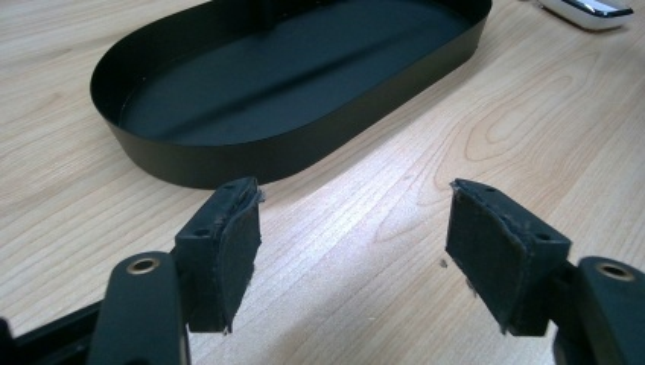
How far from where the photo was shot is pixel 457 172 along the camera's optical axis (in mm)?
176

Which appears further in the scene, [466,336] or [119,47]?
[119,47]

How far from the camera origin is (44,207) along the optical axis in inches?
6.38

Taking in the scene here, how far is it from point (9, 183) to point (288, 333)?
0.552 ft

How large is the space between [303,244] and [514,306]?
9.3 cm

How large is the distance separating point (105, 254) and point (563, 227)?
8.26 inches

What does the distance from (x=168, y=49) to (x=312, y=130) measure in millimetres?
145

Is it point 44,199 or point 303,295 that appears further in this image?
point 44,199

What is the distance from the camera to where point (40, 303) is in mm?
132

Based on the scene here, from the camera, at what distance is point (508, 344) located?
4.79 inches

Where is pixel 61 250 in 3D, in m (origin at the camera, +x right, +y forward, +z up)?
(-0.117, 0.147, -0.030)

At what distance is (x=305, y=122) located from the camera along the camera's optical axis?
0.660ft

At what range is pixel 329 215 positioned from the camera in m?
0.16

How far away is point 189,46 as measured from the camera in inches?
9.66

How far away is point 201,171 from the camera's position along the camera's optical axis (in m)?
0.16

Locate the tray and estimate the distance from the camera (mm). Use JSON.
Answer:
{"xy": [305, 143], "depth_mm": 164}

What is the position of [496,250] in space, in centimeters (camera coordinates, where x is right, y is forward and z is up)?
(4.1, 7.7, -1.6)

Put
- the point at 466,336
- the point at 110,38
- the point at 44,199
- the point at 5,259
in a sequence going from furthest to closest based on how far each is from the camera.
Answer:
the point at 110,38 → the point at 44,199 → the point at 5,259 → the point at 466,336
